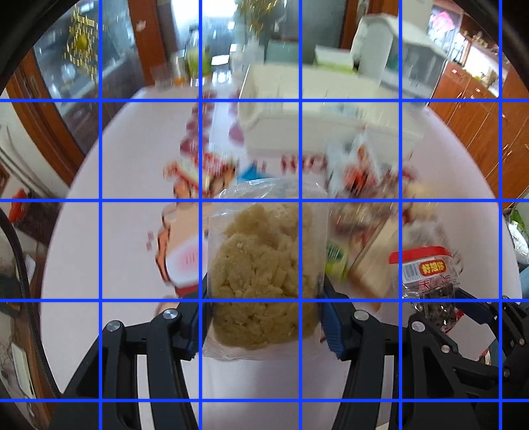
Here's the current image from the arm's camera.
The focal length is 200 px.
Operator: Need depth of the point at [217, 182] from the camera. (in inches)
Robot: 11.2 inches.
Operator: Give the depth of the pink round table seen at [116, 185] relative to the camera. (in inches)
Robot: 11.3 inches.
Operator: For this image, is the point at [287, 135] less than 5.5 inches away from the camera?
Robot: No.
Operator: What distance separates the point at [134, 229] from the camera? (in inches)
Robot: 9.7 inches.
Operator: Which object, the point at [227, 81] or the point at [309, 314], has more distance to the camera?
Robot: The point at [227, 81].
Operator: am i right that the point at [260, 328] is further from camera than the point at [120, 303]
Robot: No.
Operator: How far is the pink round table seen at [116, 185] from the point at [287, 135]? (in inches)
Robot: 11.9 inches.
